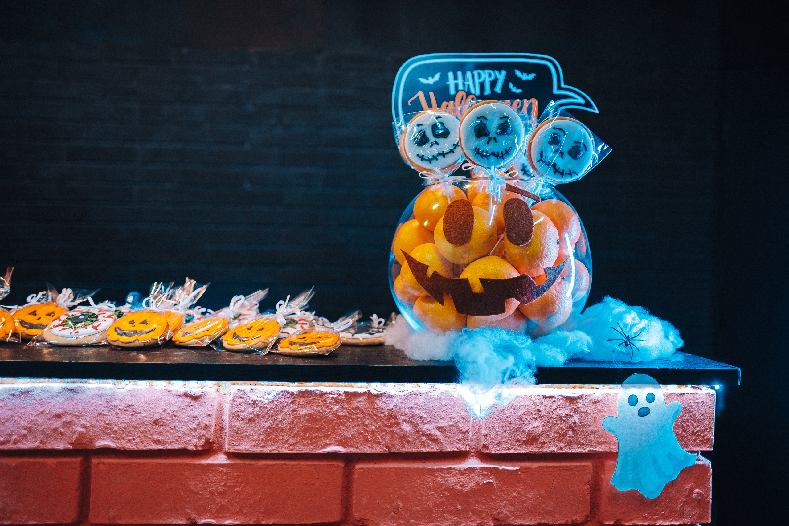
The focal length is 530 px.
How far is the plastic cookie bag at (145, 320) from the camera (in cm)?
67.5
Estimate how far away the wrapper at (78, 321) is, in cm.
68.5
